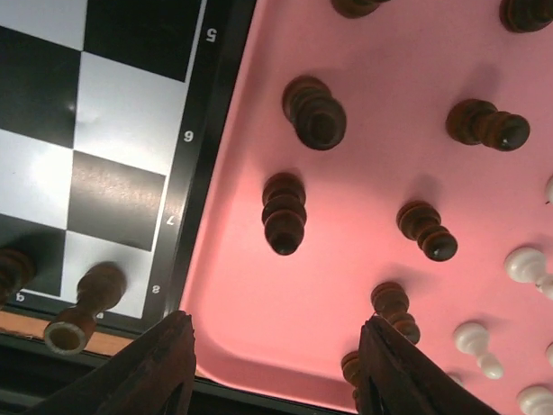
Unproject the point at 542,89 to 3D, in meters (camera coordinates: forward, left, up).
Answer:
(0.124, -0.094, 0.042)

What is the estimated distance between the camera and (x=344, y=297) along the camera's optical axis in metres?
0.158

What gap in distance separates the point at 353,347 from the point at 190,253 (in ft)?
0.308

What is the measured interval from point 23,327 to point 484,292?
21.6 cm

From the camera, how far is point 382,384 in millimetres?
76

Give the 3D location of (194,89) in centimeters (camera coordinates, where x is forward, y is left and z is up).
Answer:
(11.1, 2.6, 3.7)

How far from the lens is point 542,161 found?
13.4cm

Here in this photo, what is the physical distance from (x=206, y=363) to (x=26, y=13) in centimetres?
14.7

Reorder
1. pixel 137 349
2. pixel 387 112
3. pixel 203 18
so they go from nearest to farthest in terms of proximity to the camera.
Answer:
pixel 137 349, pixel 203 18, pixel 387 112

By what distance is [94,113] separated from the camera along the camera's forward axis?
0.113m

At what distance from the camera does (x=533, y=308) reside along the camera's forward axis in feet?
0.533

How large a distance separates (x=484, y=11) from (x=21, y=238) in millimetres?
180

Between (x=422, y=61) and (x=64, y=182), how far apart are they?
13.1 cm

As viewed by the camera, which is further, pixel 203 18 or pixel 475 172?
pixel 475 172

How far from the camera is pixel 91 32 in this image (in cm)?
10.4

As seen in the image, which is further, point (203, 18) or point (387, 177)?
point (387, 177)

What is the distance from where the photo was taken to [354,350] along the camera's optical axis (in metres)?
0.171

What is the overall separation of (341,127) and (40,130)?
0.323ft

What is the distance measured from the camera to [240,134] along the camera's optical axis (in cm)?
12.7

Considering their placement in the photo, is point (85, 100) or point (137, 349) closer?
point (137, 349)

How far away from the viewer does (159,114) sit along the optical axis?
11.4cm

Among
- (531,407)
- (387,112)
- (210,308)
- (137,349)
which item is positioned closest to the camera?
(137,349)

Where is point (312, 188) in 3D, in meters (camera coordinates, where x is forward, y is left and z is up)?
(0.138, -0.014, 0.007)
